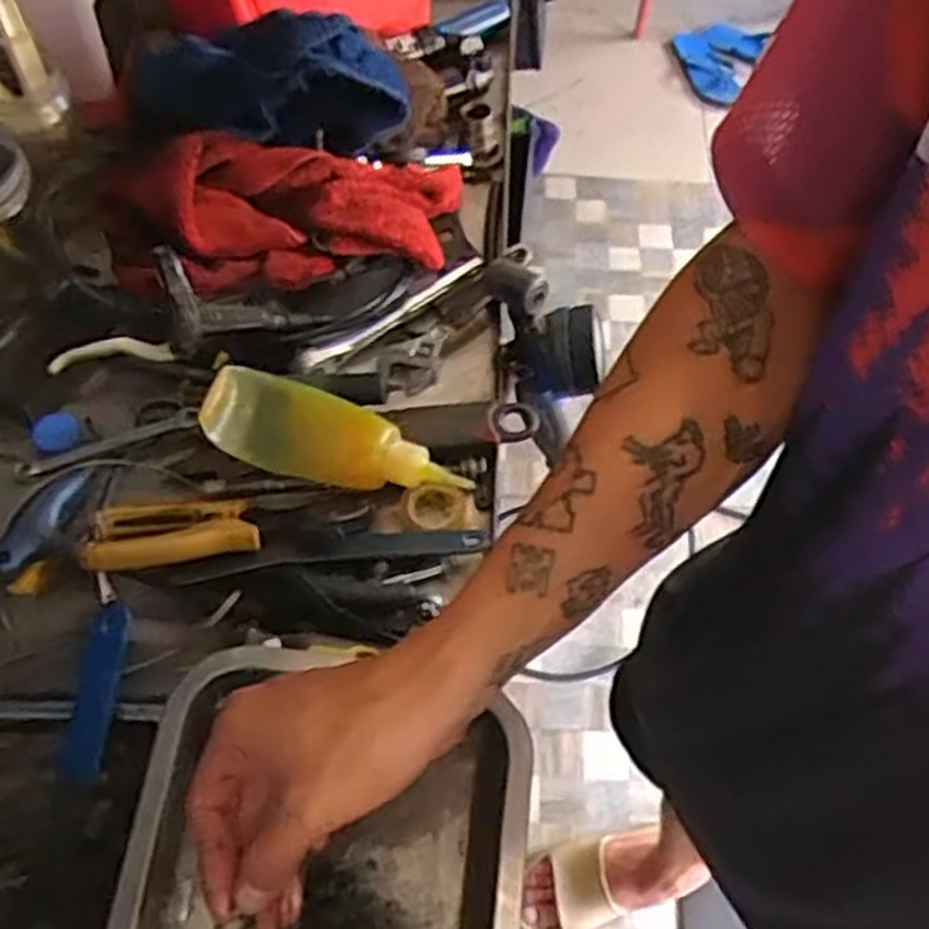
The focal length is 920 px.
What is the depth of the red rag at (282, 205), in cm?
65.4
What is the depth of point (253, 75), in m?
0.610
